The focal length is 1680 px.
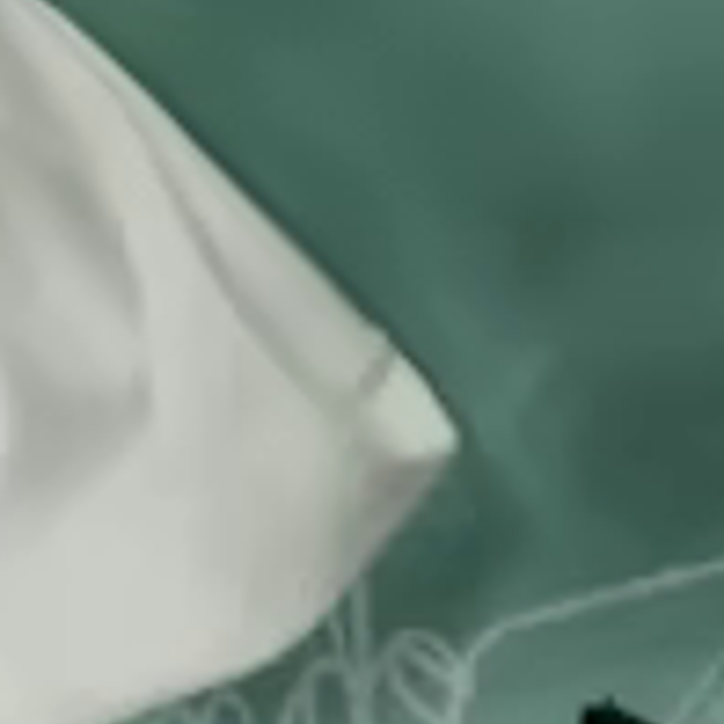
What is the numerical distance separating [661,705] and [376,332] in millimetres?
55

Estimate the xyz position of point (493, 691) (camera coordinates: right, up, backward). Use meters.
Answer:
(0.016, -0.041, -0.208)

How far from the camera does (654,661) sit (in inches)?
7.67

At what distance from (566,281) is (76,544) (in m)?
0.09

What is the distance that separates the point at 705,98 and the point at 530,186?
2.2 centimetres

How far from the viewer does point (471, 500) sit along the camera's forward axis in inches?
7.90

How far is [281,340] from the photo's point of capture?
20.3cm

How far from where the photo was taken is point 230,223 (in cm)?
20.2

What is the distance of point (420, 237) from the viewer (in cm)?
19.1

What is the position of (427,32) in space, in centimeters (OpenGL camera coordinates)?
(0.7, 3.5, -18.3)

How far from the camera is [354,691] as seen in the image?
22.0 centimetres

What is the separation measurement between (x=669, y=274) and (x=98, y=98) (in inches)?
2.96

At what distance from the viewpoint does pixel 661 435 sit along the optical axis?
0.18 meters

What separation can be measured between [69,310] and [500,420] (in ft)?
0.20

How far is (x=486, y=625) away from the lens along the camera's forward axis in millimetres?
205

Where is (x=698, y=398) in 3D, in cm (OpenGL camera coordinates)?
(3.6, -0.4, -18.2)

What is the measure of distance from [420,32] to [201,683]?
0.10 metres

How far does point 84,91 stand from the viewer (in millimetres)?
208
